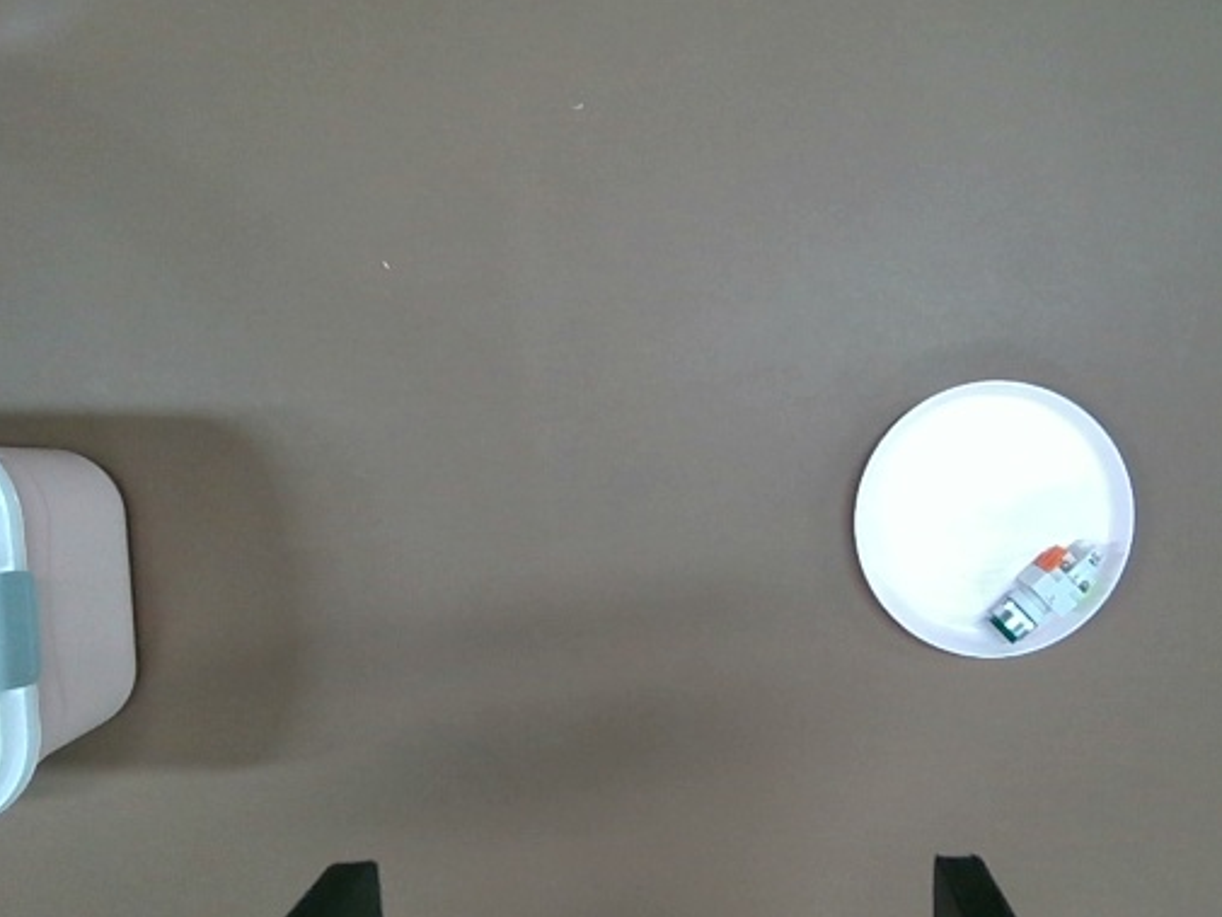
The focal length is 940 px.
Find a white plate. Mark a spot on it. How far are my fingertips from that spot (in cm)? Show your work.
Where the fingertips would meet: at (657, 877), depth ≈ 16.4 cm
White plate: at (995, 470), depth ≈ 62.8 cm
Forward = object depth - fingertip depth = 62.8 - 16.4 = 46.4 cm
Right of the fingertips ≈ 19.6 cm
Down from the fingertips ≈ -10.4 cm
Straight-line distance = √(forward² + right² + down²) = √(46.4² + 19.6² + (-10.4)²) = 51.4 cm
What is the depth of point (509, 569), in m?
0.655
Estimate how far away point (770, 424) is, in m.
0.638
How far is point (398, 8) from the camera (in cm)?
61.6
